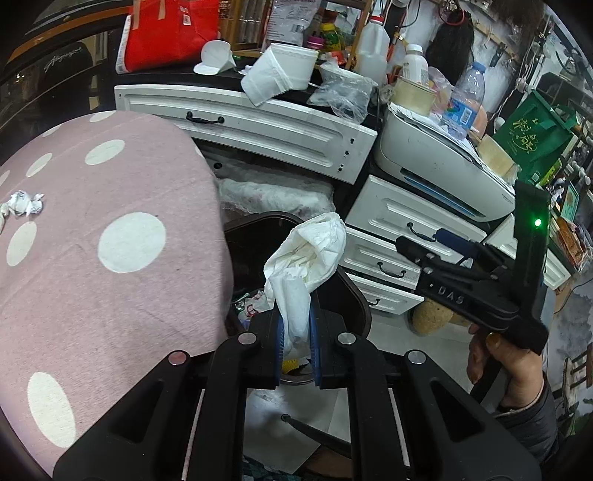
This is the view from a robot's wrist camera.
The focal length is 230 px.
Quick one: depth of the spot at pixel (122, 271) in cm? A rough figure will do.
14
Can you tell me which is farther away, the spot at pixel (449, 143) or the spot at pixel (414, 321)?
spot at pixel (414, 321)
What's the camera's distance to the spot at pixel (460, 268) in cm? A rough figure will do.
14
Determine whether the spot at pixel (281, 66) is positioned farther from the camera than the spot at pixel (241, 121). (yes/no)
No
